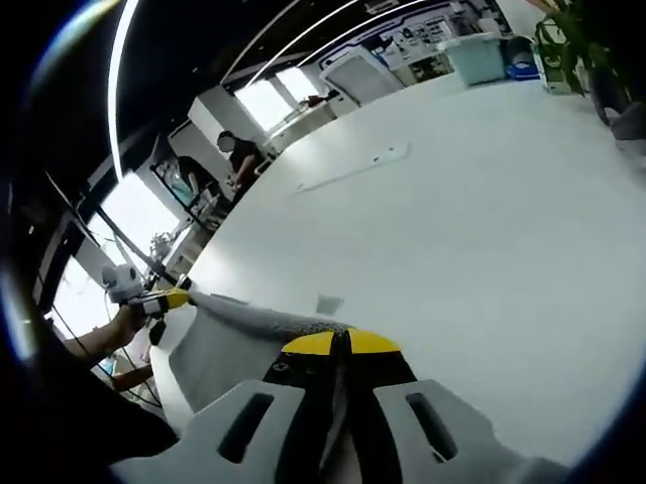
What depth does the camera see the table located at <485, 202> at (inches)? 6.5 in, roughly.
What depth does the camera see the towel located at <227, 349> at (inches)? 8.7 in, roughly.
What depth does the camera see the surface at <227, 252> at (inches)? 19.3 in, roughly.
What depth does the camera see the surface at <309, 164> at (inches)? 22.3 in, roughly.
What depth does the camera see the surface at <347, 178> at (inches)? 14.3 in, roughly.
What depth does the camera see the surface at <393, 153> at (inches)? 13.2 in, roughly.
